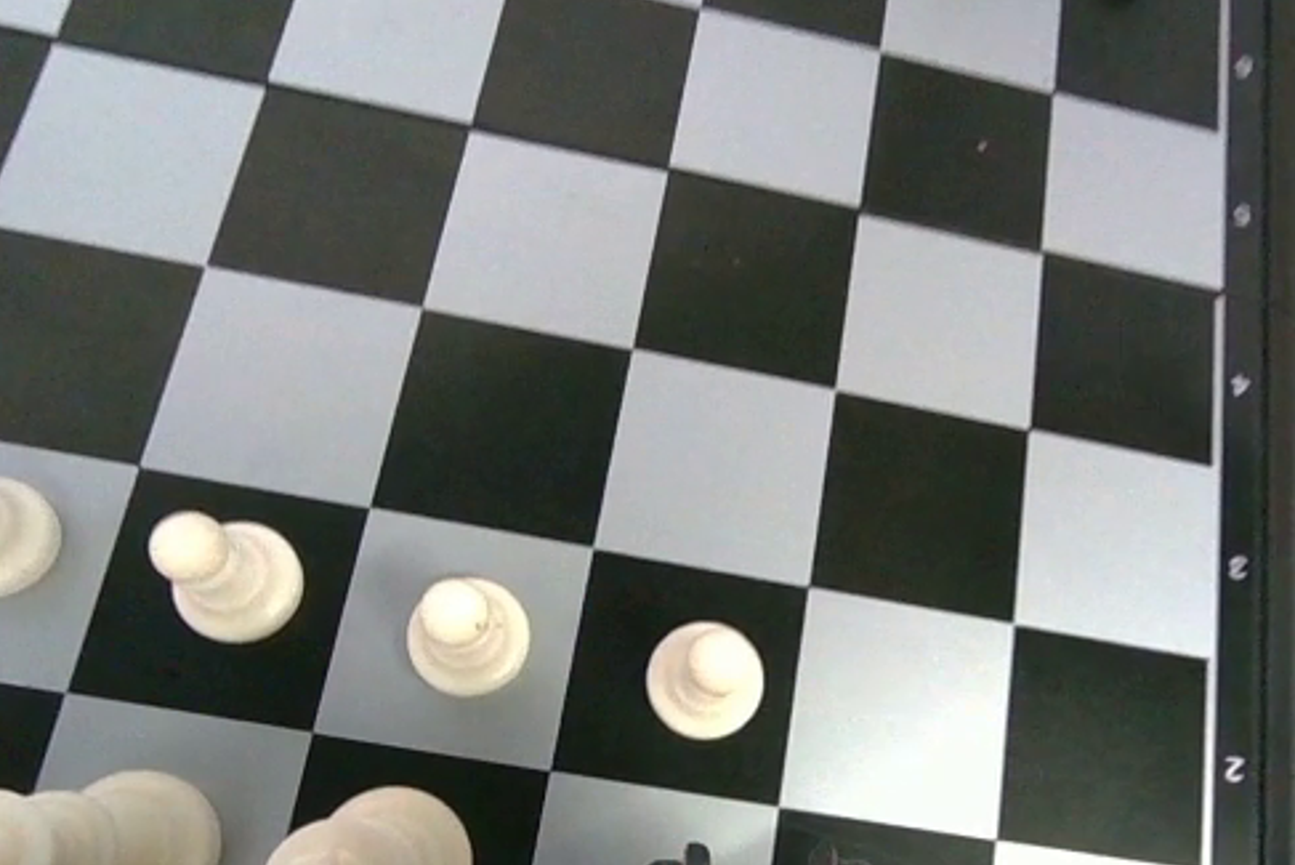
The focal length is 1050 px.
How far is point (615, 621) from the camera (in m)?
0.146
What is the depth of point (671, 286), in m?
0.161
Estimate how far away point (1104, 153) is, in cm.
18.0
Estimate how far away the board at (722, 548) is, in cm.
15.4
